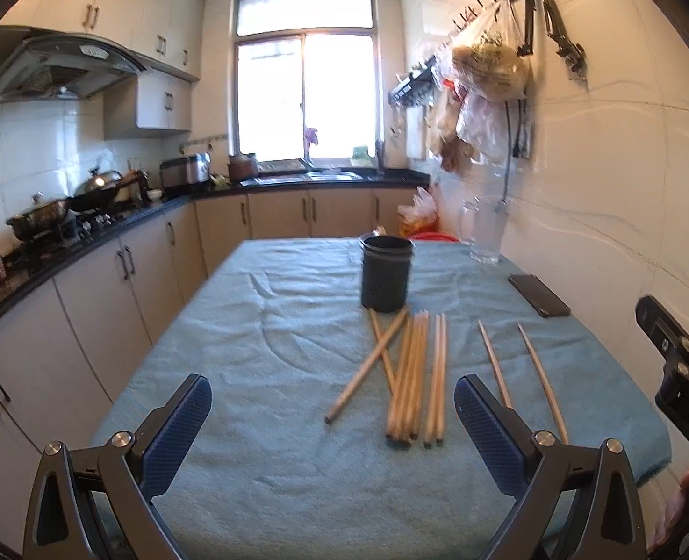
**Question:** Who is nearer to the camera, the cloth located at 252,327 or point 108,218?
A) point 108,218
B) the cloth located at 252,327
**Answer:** B

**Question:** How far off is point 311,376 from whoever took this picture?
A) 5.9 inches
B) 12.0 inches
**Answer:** B

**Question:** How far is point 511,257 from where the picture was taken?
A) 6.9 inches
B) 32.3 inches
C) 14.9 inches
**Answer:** B

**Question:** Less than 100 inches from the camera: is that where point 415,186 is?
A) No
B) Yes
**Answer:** B

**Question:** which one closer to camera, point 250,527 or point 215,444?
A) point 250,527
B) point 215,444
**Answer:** A

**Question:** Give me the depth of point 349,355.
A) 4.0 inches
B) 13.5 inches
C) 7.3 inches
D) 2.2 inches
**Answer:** B

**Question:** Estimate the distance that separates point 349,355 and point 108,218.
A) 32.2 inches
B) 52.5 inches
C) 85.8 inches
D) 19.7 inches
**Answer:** B

